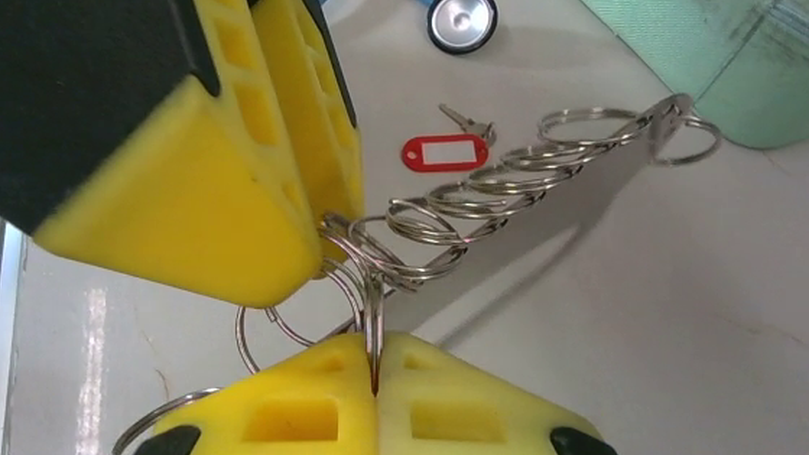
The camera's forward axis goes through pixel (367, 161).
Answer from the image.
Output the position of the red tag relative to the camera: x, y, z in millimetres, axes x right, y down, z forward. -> 35, -5, 322
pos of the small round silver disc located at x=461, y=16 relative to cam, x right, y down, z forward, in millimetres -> 61, -93, 364
